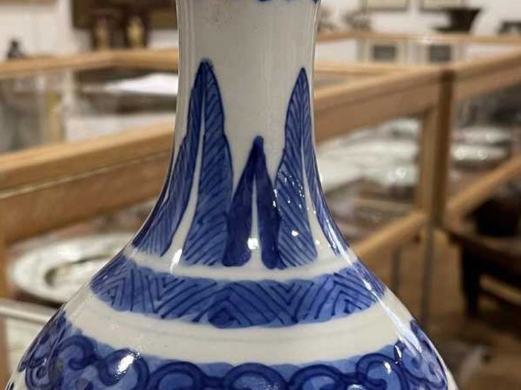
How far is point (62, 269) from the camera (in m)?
1.50
